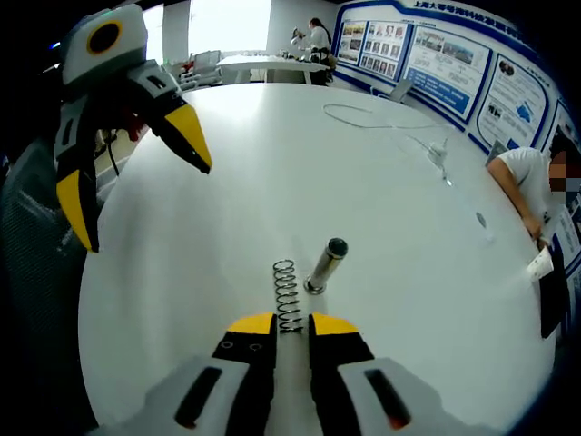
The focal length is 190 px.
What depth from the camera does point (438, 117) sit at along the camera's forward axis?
4.853 ft

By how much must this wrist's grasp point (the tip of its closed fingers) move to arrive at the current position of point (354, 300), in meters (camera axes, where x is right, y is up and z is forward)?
(0.043, 0.003, 0.009)

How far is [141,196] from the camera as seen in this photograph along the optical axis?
0.568 feet

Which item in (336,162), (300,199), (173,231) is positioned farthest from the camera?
(336,162)

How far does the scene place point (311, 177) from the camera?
8.57 inches

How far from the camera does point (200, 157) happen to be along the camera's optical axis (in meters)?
0.09

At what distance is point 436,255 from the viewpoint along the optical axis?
0.552 ft

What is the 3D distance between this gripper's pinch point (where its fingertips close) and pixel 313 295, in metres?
0.02

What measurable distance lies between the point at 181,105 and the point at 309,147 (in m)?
0.20

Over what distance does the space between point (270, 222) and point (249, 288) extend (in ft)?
0.21

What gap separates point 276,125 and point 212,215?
21.3 cm

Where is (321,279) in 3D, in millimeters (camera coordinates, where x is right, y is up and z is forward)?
(18, -35, 116)

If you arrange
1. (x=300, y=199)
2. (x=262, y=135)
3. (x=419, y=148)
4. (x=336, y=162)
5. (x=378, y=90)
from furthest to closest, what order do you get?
(x=378, y=90)
(x=419, y=148)
(x=262, y=135)
(x=336, y=162)
(x=300, y=199)

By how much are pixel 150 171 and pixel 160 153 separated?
47 millimetres

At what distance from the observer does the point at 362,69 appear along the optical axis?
240.5cm

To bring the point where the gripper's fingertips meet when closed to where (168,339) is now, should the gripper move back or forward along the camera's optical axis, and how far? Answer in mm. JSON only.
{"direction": "back", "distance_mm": 28}

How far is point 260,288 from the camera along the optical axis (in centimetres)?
13.4

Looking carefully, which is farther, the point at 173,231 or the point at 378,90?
the point at 378,90

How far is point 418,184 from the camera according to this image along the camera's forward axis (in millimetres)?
248

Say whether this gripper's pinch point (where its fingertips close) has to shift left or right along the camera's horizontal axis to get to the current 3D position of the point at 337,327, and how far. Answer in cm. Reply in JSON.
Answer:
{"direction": "right", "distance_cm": 1.8}

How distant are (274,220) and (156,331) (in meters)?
0.14

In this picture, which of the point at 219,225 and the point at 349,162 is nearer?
the point at 219,225

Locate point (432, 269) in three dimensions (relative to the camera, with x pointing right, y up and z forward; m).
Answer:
(0.145, -0.047, 0.157)

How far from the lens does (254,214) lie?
6.88 inches

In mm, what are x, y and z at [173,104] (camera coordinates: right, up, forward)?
(-77, 76, 86)

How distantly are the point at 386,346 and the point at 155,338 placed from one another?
0.570 ft

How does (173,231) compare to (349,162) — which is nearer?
(173,231)
